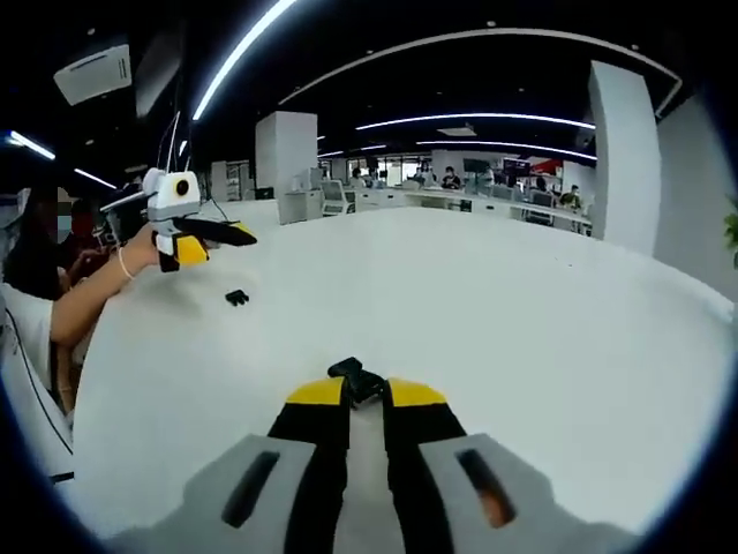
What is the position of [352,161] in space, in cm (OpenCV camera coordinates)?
(-39.8, -281.0, 548.5)

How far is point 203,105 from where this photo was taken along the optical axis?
270.3 centimetres

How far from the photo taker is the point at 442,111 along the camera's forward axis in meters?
3.914

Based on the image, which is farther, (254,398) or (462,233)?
(462,233)

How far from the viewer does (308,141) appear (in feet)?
14.440

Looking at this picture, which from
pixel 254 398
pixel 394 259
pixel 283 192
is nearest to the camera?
pixel 254 398

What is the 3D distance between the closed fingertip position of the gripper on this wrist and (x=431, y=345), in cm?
5.2

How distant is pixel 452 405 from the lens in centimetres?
11.5

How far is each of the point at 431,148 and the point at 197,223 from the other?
5857 millimetres

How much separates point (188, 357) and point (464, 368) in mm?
200

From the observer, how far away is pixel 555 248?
435 millimetres

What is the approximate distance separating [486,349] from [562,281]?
0.736ft

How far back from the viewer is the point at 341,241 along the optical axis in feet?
1.499

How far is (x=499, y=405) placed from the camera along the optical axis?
4.32 inches

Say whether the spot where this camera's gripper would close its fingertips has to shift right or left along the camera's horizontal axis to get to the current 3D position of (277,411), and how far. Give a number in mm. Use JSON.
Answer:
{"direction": "left", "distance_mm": 61}

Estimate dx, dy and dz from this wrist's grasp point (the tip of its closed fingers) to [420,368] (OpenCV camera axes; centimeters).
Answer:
(2.2, 0.4, 1.7)

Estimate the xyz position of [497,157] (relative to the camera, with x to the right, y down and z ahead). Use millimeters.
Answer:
(2846, -2610, 4362)

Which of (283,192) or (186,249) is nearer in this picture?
(186,249)

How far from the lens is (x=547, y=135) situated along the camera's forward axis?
3.472m

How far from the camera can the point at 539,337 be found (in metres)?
0.162

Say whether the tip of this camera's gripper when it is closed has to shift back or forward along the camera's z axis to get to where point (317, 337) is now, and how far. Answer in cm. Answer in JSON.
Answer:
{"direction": "forward", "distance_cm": 5.0}

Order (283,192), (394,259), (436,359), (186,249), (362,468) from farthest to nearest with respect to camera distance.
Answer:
(283,192) > (394,259) > (186,249) > (436,359) > (362,468)

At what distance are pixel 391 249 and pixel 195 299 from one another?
30.1 centimetres

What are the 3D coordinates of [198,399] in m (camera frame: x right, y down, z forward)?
(-0.103, 0.075, 0.107)

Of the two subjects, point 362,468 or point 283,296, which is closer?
point 362,468

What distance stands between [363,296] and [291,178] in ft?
15.767

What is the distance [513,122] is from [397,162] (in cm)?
287.8
